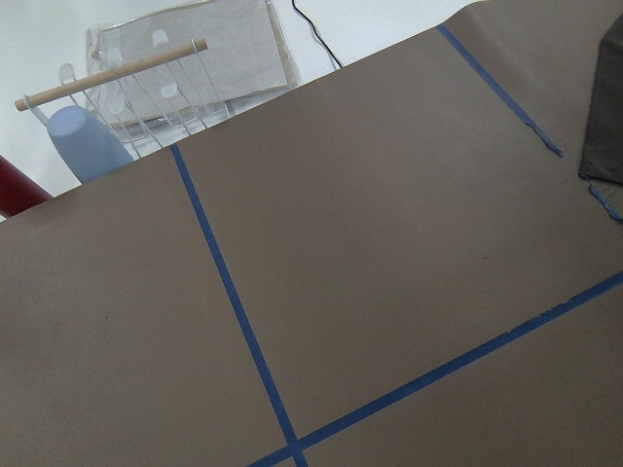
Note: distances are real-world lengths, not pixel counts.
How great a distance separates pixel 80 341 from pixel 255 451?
230 mm

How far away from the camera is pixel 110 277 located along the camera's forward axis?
1.721ft

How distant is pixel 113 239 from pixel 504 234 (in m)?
0.451

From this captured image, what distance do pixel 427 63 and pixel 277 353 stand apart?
0.422m

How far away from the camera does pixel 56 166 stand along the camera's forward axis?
27.50 inches

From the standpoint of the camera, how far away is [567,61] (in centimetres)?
57.6

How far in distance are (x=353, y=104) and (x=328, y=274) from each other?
0.778 feet

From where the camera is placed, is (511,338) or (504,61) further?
(504,61)

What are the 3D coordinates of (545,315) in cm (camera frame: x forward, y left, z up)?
(44.7, -23.1, -7.9)

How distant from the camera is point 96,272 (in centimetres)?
53.0

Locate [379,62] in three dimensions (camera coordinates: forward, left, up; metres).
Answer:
(0.615, -0.091, 0.236)

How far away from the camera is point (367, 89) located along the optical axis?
0.598 meters

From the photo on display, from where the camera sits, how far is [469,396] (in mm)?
425

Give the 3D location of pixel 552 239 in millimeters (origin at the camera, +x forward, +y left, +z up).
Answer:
(478, -254, -4)

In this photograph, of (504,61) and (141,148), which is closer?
(504,61)

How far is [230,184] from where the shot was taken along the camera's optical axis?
0.560 meters

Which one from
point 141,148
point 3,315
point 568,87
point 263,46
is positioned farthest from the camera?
point 263,46

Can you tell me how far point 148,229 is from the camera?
21.51 inches

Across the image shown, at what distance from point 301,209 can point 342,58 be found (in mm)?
362

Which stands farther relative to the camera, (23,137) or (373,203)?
(23,137)

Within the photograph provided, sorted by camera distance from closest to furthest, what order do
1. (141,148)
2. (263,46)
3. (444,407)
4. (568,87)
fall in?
(444,407)
(568,87)
(141,148)
(263,46)

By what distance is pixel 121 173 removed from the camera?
1.927 ft

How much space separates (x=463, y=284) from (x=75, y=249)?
1.479ft
